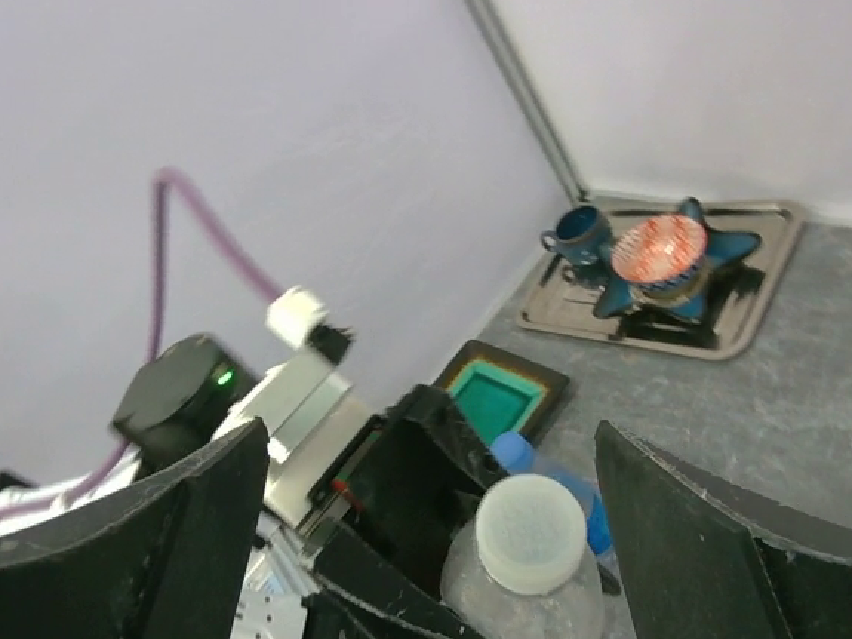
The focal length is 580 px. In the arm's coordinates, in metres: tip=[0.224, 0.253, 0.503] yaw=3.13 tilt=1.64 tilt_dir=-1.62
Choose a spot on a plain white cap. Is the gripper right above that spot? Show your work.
Plain white cap: at (528, 521)
Where the gripper would land: (513, 509)
Error right in the image ≈ 0.003 m
Error up in the image ≈ -0.004 m
Image right, in the arm's axes = (cos(yaw), sin(yaw)) = (cos(3.13), sin(3.13)) = (-1.000, 0.012)
Image up, in the arm's axes = (-sin(yaw), cos(yaw)) = (-0.012, -1.000)
Move = error right × image right + error up × image up = 0.003 × (-1.000, 0.012) + (-0.004) × (-0.012, -1.000) = (-0.003, 0.004) m
Goal = tip + move = (0.224, 0.253) + (-0.003, 0.004) = (0.221, 0.257) m
Length of the move = √((-0.003)² + 0.004²) = 0.005 m
Lined up (within 0.02 m)? 0.005 < 0.02, so yes
